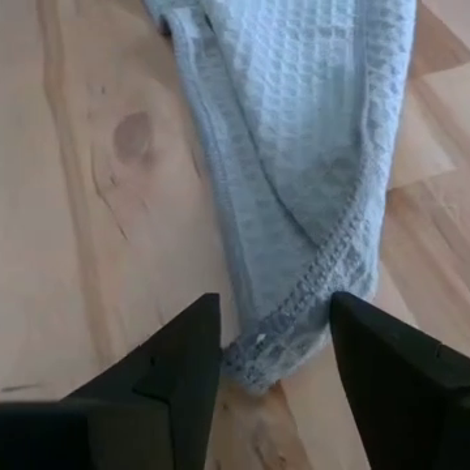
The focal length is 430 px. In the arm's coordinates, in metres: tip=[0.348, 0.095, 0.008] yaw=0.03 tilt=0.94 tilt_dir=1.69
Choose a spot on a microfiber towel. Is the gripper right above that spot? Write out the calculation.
Microfiber towel: at (293, 64)
Spot straight below the gripper: (286, 314)
Gap right in the image ≈ 0.007 m
Gap up in the image ≈ 0.110 m
Image right, in the arm's axes = (cos(yaw), sin(yaw)) = (cos(0.03), sin(0.03)) = (1.000, 0.030)
Image up, in the arm's axes = (-sin(yaw), cos(yaw)) = (-0.030, 1.000)
Move = gap right * image right + gap up * image up = 0.007 * (1.000, 0.030) + 0.110 * (-0.030, 1.000) = (0.004, 0.110) m
New position = tip + move = (0.348, 0.095) + (0.004, 0.110) = (0.352, 0.205) m
Length of the move = sqrt(0.004^2 + 0.110^2) = 0.110 m
Lined up (within 0.02 m)? 0.110 >= 0.02, so no
